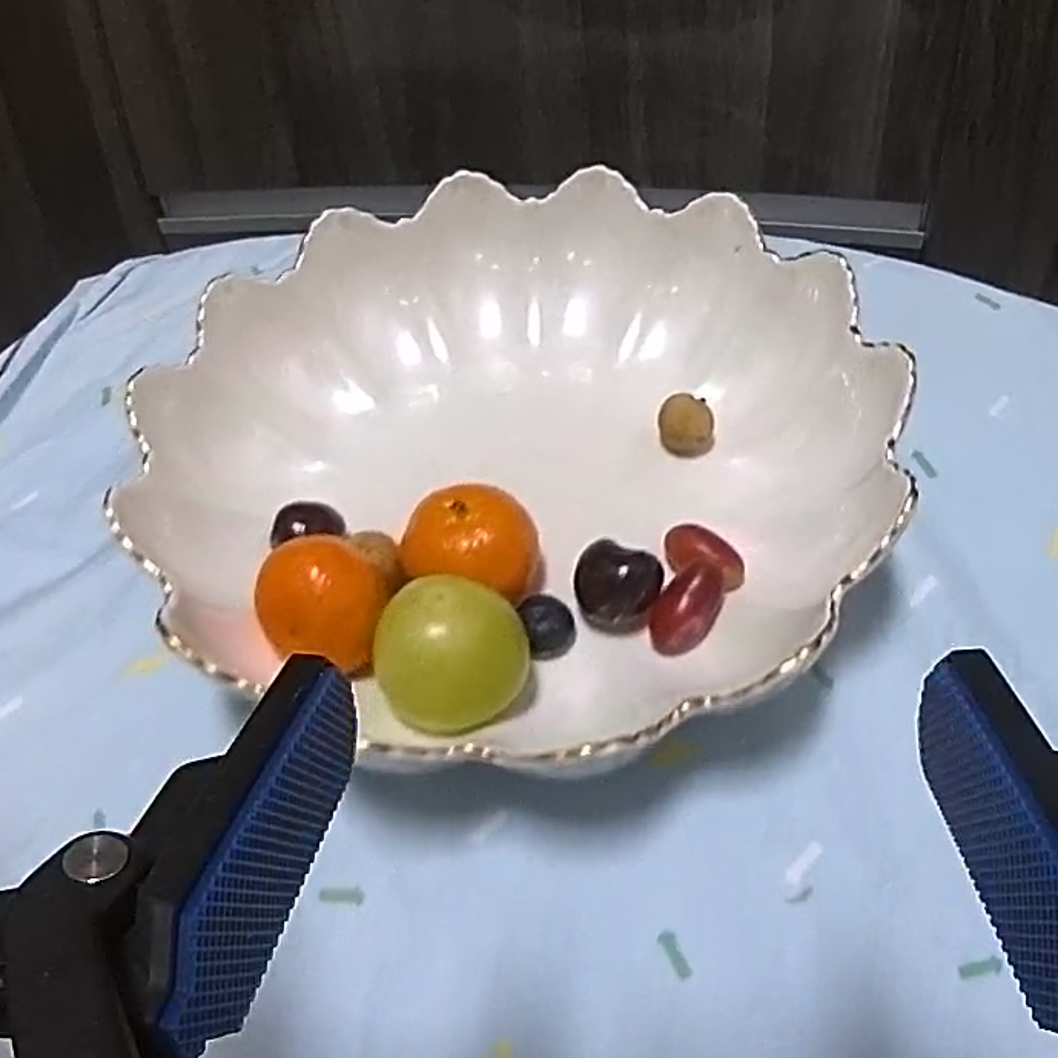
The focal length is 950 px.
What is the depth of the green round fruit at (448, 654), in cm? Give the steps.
Physical span ≈ 4.7 cm
Opposite edges: (373, 654), (529, 654)
Apparent span = 529 − 373 = 156 px
Distance from the camera = focal length × physical span / apparent span = 950 × 4.7 / 156 = 28.6 cm
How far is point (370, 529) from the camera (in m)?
0.36
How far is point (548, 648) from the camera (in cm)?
31.0
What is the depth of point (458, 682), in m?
0.27
